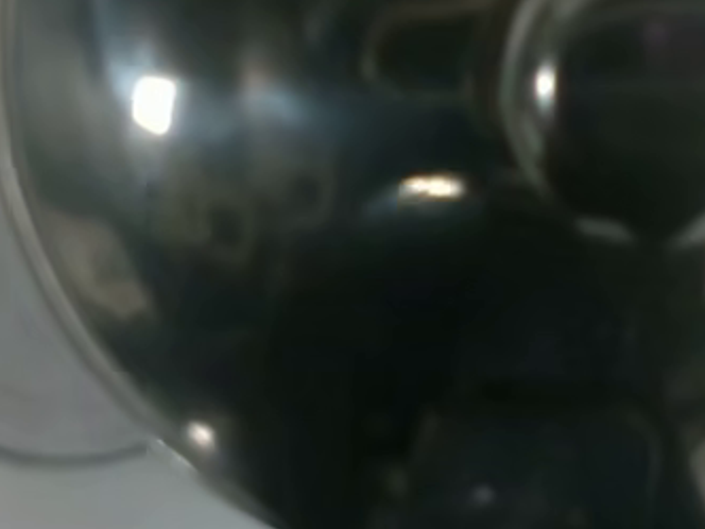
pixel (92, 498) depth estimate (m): 0.273
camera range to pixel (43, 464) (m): 0.263
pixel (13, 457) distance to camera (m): 0.258
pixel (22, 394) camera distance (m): 0.252
